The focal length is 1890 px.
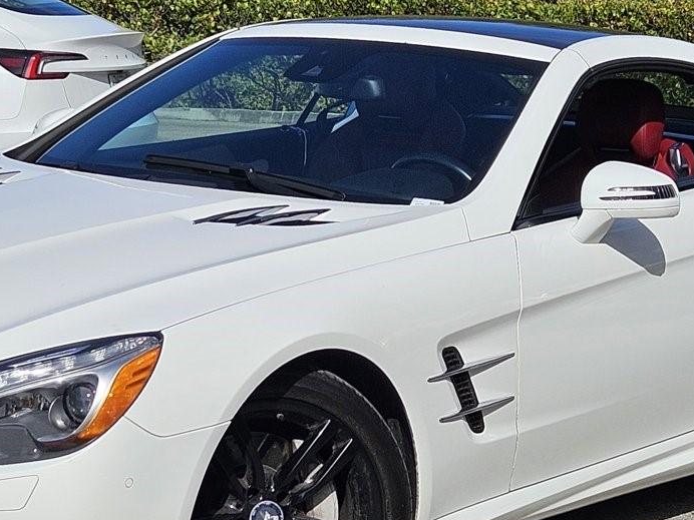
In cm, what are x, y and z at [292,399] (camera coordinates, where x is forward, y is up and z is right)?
(412, -30, -12)

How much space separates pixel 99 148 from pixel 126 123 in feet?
0.56

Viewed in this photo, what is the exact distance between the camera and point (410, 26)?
5757mm

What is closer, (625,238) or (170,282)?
(170,282)

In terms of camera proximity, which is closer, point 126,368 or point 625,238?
point 126,368

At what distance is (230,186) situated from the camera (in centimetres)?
510

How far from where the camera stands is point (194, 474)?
392cm

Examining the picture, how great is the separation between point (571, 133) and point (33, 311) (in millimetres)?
1955

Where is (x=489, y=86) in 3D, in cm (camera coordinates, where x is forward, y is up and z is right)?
(532, 49, 40)

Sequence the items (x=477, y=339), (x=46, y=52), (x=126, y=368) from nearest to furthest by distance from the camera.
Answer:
(x=126, y=368) → (x=477, y=339) → (x=46, y=52)

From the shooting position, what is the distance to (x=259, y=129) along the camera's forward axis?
5524 mm

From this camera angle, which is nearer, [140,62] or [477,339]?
[477,339]

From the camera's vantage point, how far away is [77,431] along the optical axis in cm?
381

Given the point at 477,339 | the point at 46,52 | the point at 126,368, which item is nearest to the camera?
the point at 126,368

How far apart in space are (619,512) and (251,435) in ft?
6.47

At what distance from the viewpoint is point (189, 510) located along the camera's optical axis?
155 inches

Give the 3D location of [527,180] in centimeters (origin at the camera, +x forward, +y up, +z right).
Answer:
(498, 21, 47)

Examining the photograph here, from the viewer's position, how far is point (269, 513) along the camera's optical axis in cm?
413

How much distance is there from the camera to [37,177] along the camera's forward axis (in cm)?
528

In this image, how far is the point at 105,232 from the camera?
4.55 m

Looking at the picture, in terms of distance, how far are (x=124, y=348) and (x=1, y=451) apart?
33 cm

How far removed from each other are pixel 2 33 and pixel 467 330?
20.6 feet

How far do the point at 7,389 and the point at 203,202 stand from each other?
120 centimetres
